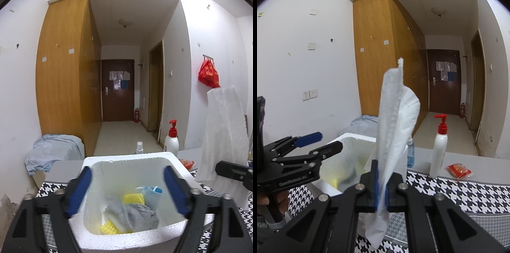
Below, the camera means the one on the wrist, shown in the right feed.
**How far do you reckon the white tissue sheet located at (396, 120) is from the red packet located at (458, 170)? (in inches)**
Close to 14.2 in.

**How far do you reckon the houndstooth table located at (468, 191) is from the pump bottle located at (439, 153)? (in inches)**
Close to 6.4 in.

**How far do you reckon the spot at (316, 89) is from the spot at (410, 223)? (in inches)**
Close to 51.0 in.

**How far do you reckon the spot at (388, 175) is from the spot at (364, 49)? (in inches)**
Close to 65.4 in.

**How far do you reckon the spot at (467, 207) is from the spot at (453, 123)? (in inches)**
Close to 116.8 in.

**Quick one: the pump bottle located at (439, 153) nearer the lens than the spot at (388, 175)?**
Nope.

